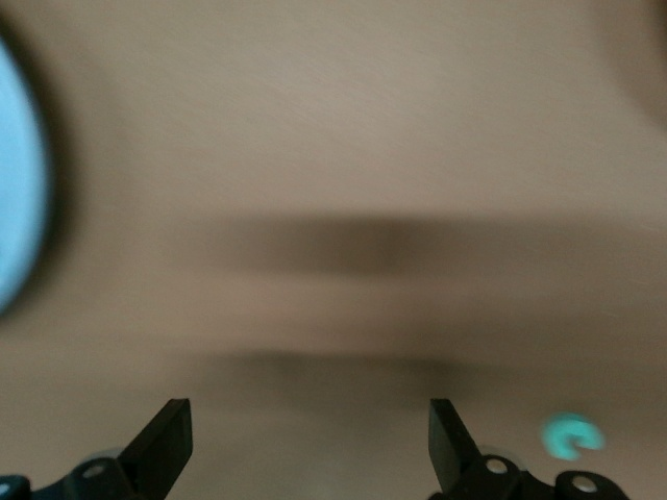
left-right and up-down from the gripper's centerline to the blue plate at column 24, row 158: left by 13 centimetres, up by 10 centimetres
the blue plate at column 24, row 158 depth: 18 centimetres
